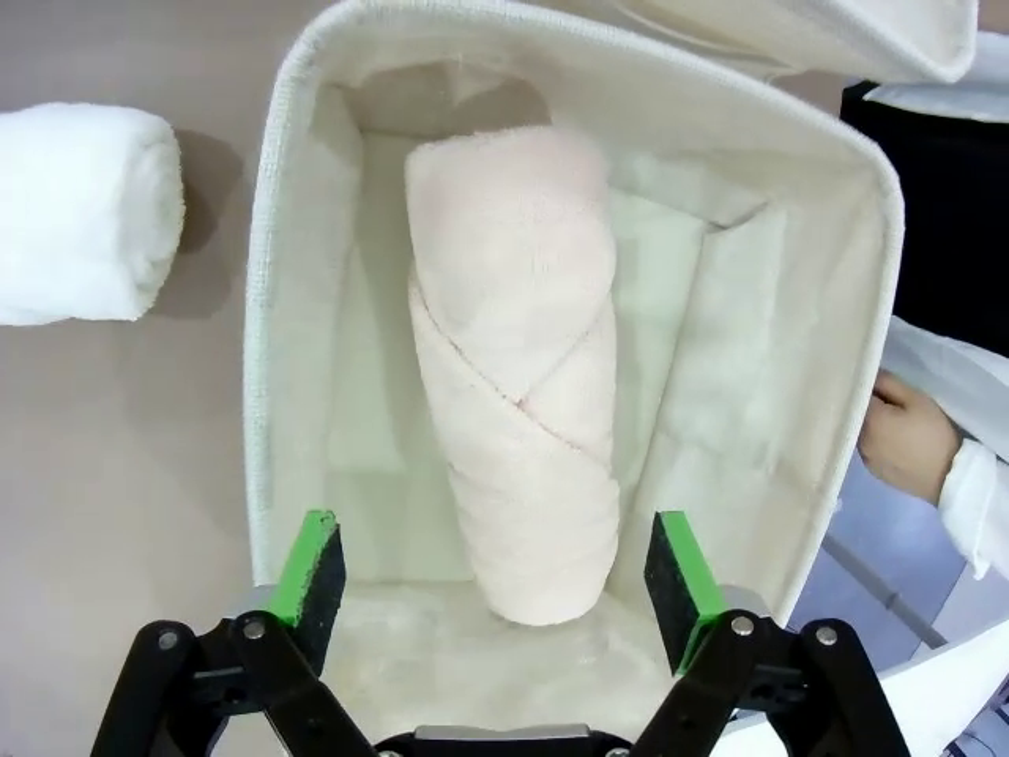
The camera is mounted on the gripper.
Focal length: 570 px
Q: Depth of the white towel at (89, 172) from the viewer (centimeters)? Roughly is fine. Just the number.
A: 14
Q: check: width of the pale pink terry towel roll at (510, 224) < 3 centimetres? Yes or no?
A: no
Q: Straight-line distance, the white towel at (89, 172) to the pale pink terry towel roll at (510, 224) (centimeters)? Roughly is fine. Just the number.
A: 15
